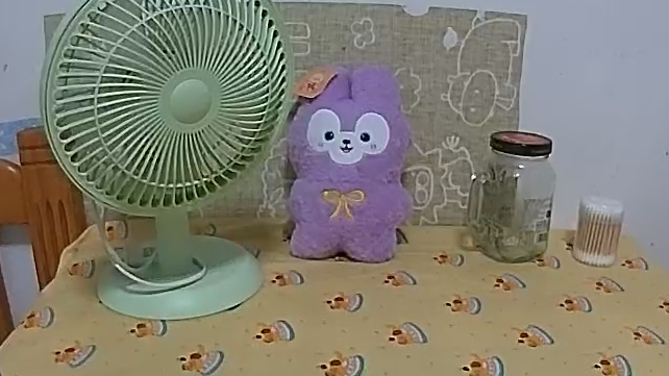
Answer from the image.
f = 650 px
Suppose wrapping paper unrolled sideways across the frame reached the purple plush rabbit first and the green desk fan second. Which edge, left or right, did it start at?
right

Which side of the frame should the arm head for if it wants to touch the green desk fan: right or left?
left

